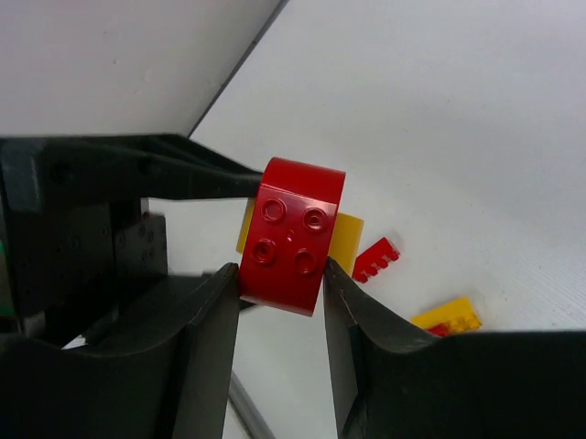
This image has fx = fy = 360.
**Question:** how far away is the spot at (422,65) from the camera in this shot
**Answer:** Approximately 20.0 inches

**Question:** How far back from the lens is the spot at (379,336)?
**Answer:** Approximately 2.9 inches

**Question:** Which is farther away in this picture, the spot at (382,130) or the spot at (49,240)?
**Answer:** The spot at (382,130)

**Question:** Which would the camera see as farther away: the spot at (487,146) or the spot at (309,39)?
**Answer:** The spot at (309,39)

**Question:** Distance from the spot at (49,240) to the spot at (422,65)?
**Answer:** Approximately 20.3 inches

